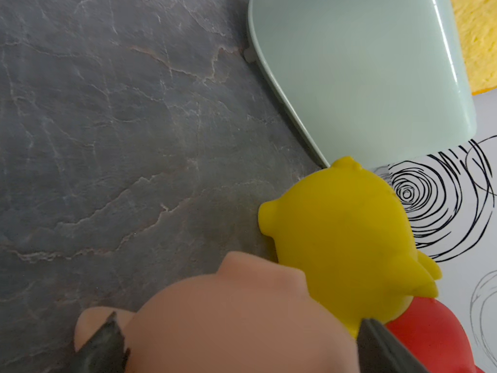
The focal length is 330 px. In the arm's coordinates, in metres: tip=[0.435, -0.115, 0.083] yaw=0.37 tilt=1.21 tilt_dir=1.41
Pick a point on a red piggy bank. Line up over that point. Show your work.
Red piggy bank: pixel (436, 350)
Going straight down, the gripper lands at: (238, 330)
Offset right in the picture ~ 0.332 m
Offset up in the picture ~ -0.023 m
Picture right, in the arm's axes = (cos(yaw), sin(yaw)) = (cos(0.37), sin(0.37)) = (0.932, 0.362)
Picture up, in the arm's axes = (-sin(yaw), cos(yaw)) = (-0.362, 0.932)
Move = offset right * picture right + offset up * picture up = 0.332 * (0.932, 0.362) + (-0.023) * (-0.362, 0.932) = (0.318, 0.099) m
Target = tip + move = (0.435, -0.115) + (0.318, 0.099) = (0.753, -0.016) m
Distance to move = sqrt(0.318**2 + 0.099**2) = 0.333 m
Lined up already (within 0.02 m)? 0.333 >= 0.02, so no
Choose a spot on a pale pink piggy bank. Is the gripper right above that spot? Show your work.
Pale pink piggy bank: pixel (244, 360)
Going straight down, the gripper lands at: (238, 330)
Offset right in the picture ~ -0.003 m
Offset up in the picture ~ -0.007 m
Picture right, in the arm's axes = (cos(yaw), sin(yaw)) = (cos(0.37), sin(0.37)) = (0.932, 0.362)
Picture up, in the arm's axes = (-sin(yaw), cos(yaw)) = (-0.362, 0.932)
Move = offset right * picture right + offset up * picture up = -0.003 * (0.932, 0.362) + (-0.007) * (-0.362, 0.932) = (0.000, -0.008) m
Target = tip + move = (0.435, -0.115) + (0.000, -0.008) = (0.435, -0.123) m
Distance to move = sqrt(0.000**2 + (-0.008)**2) = 0.008 m
Lined up (within 0.02 m)? 0.008 < 0.02, so yes
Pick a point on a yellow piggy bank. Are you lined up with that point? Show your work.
Yellow piggy bank: pixel (340, 235)
Going straight down, the gripper lands at: (238, 330)
Offset right in the picture ~ 0.132 m
Offset up in the picture ~ 0.050 m
Picture right, in the arm's axes = (cos(yaw), sin(yaw)) = (cos(0.37), sin(0.37)) = (0.932, 0.362)
Picture up, in the arm's axes = (-sin(yaw), cos(yaw)) = (-0.362, 0.932)
Move = offset right * picture right + offset up * picture up = 0.132 * (0.932, 0.362) + 0.050 * (-0.362, 0.932) = (0.105, 0.094) m
Target = tip + move = (0.435, -0.115) + (0.105, 0.094) = (0.540, -0.021) m
Distance to move = sqrt(0.105**2 + 0.094**2) = 0.141 m
Lined up (within 0.02 m)? 0.141 >= 0.02, so no
